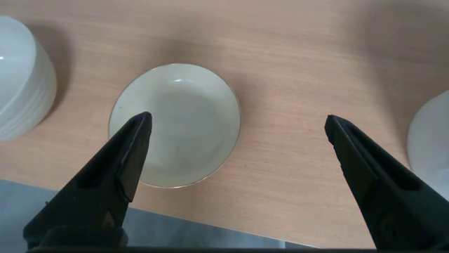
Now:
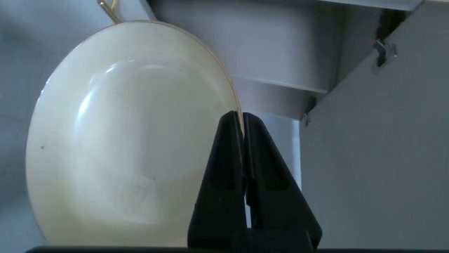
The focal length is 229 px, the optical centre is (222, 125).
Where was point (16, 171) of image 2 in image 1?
out of view
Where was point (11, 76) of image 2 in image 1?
out of view
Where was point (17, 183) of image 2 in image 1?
out of view
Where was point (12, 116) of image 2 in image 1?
out of view
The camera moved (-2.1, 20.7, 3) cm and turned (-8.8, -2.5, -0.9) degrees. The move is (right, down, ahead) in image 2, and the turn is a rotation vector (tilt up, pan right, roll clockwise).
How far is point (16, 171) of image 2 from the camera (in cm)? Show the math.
Match in image 1: out of view, so can't triangulate
Estimated depth ≈ 65.4 cm
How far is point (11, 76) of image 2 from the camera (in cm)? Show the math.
Match in image 1: out of view, so can't triangulate
Estimated depth ≈ 58.9 cm
